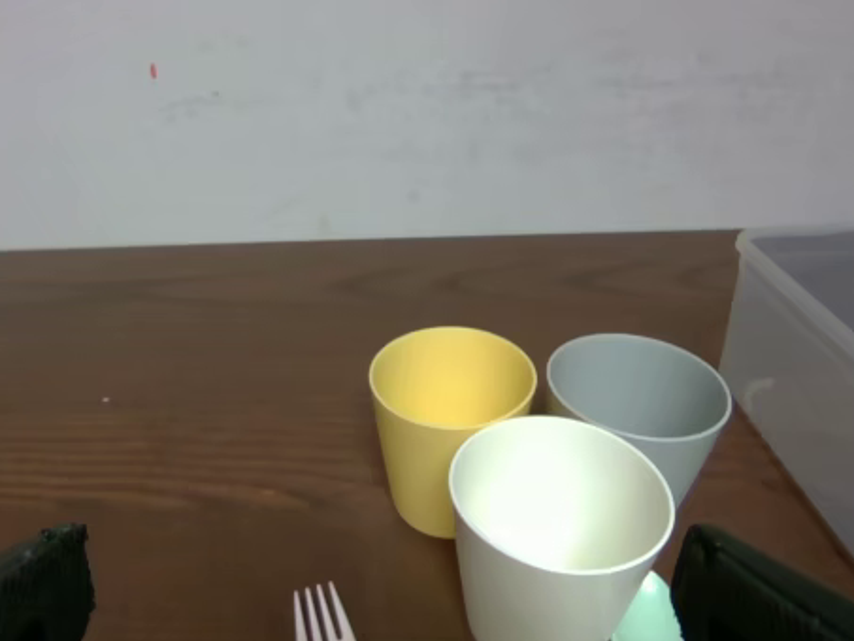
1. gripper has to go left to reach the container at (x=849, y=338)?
No.
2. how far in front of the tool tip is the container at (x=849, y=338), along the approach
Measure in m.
0.163
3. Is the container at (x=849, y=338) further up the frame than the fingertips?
Yes.
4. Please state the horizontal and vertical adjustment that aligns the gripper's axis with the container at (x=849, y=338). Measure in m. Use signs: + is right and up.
(0.205, -0.041)
